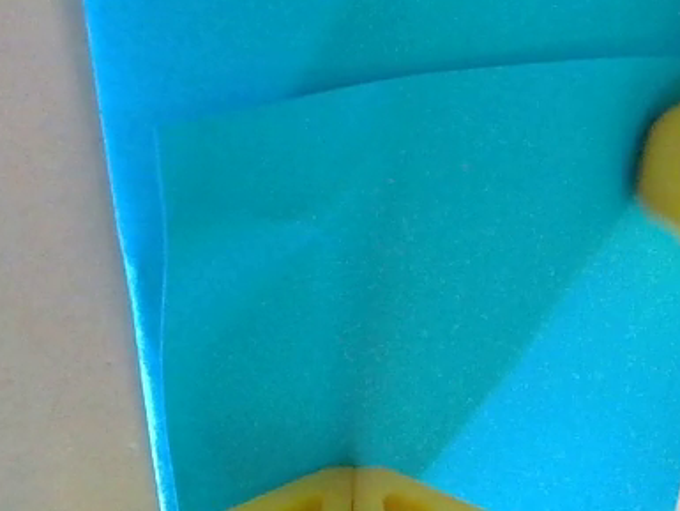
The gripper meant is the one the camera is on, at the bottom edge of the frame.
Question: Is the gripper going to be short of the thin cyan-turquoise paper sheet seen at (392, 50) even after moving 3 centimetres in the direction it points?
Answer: no

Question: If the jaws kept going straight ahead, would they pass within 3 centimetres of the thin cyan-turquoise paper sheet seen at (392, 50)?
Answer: no

